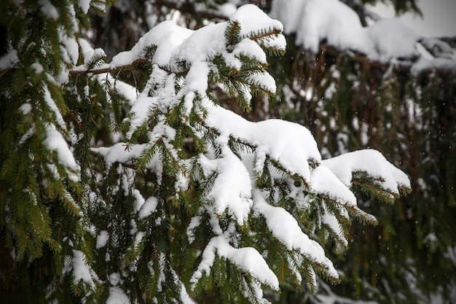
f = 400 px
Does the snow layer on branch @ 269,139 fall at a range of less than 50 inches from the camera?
Yes
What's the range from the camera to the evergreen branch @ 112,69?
Approx. 29.0 inches
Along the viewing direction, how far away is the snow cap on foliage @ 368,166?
Approx. 29.8 inches
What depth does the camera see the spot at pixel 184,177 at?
Approx. 26.4 inches
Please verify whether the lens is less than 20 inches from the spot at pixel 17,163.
No
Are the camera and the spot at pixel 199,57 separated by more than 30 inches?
No
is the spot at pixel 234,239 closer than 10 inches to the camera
No
